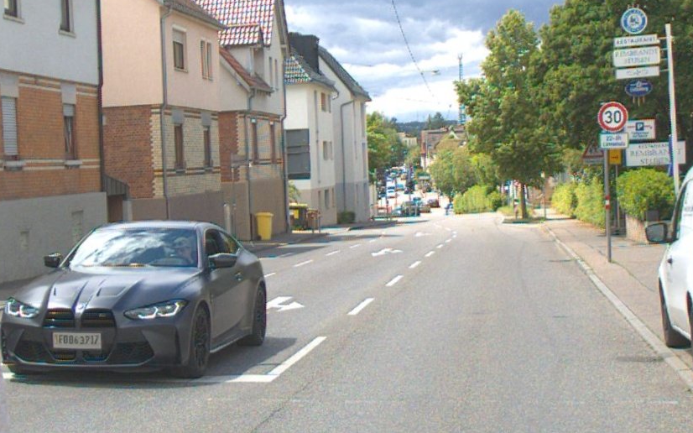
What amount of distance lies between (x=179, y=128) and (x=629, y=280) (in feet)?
76.0

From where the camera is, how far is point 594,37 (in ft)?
148

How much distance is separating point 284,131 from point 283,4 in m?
5.59

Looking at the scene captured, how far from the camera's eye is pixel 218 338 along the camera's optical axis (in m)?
13.3

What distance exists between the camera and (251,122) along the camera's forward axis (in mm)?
56157

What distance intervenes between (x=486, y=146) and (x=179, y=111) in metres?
34.7

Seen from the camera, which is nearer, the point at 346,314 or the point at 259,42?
the point at 346,314

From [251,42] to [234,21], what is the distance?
3660mm

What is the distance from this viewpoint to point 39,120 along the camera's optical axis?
3053cm

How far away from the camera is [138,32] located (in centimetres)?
4156

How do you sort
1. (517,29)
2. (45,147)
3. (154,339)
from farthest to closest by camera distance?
(517,29), (45,147), (154,339)

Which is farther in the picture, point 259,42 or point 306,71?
point 306,71

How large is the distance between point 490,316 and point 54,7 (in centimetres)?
1695

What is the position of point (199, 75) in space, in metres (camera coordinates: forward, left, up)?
(46.52, 5.09, 4.67)

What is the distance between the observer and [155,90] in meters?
41.6

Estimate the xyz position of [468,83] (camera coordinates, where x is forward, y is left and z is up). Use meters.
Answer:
(77.34, -6.87, 7.17)

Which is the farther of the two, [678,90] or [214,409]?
[678,90]

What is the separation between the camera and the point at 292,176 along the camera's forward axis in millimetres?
63537

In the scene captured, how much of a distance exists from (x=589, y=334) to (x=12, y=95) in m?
16.9

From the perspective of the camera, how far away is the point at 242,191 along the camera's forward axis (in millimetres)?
55025

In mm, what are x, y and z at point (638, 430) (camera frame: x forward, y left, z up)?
(9417, -1982, -1392)

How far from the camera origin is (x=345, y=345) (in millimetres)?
15305

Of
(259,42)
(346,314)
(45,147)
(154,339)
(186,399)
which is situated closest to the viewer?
(186,399)
